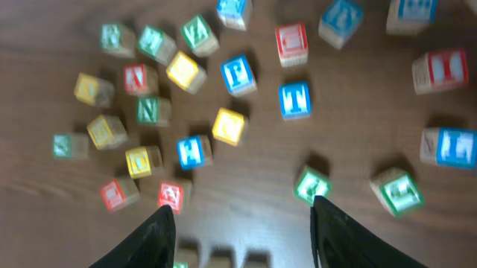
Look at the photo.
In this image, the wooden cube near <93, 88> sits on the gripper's left.
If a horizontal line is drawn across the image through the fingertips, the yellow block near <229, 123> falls above it.
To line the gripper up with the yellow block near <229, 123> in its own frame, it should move 0.9 cm to the left and 3.0 cm down.
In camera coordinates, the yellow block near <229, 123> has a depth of 26.6 cm.
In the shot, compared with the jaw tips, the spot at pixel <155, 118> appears higher.
